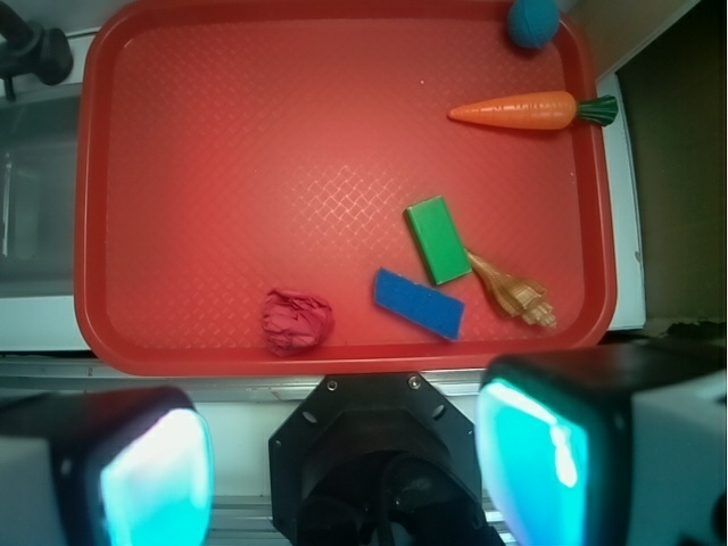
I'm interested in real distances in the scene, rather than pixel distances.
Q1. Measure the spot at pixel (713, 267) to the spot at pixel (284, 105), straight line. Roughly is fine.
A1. Approximately 344 millimetres.

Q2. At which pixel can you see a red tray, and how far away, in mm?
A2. (229, 147), 298 millimetres

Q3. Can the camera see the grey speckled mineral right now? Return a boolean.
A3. False

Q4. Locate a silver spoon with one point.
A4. Not visible.

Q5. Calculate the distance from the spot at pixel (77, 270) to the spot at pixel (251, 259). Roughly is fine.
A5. Approximately 133 millimetres.

